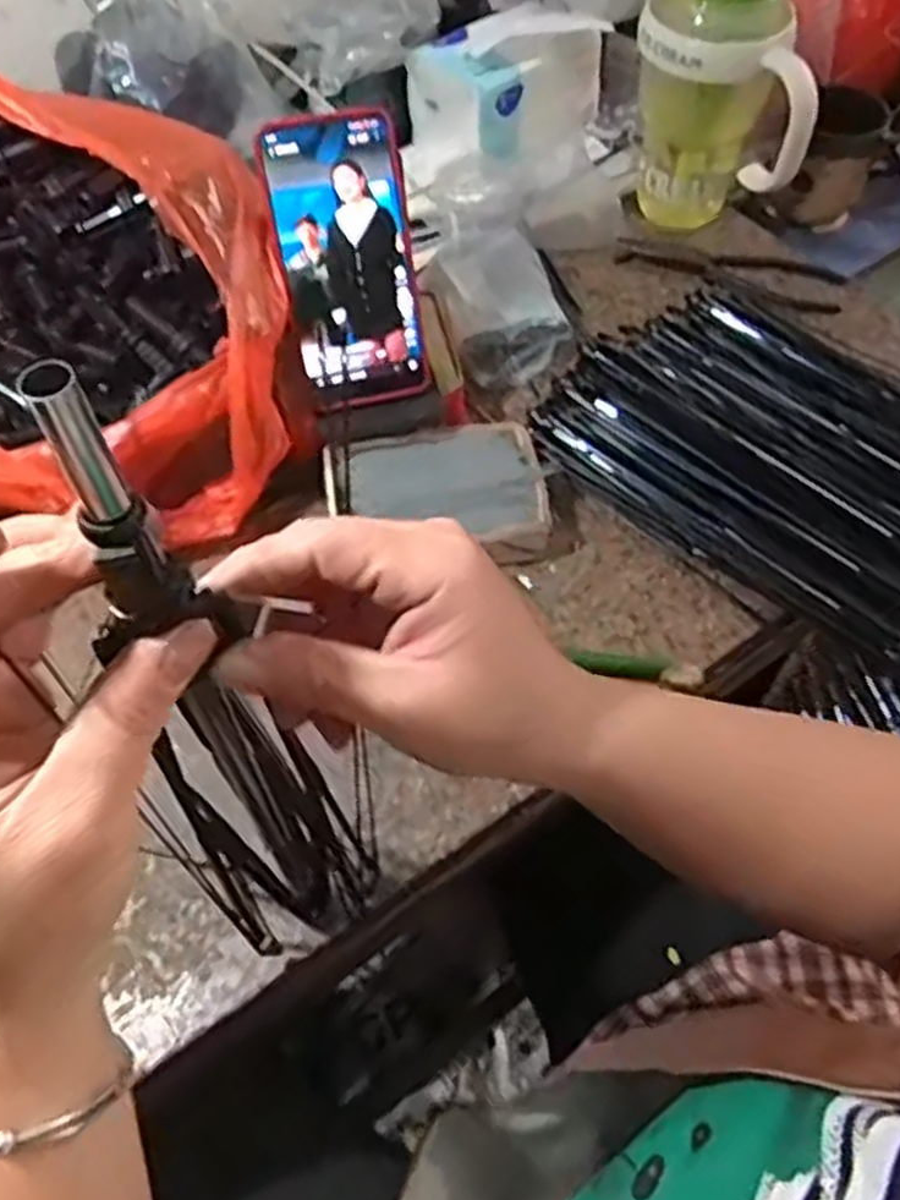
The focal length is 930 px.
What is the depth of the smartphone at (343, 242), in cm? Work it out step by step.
Opposite edges: (319, 115), (383, 405)
Physical size across the view ≈ 17.3 cm
Size in pixels = √((383 − 319)² + (405 − 115)²) = 297 px
Distance = focal length × physical size ÷ size in pixels = 930 × 17.3 ÷ 297 = 54.2 cm
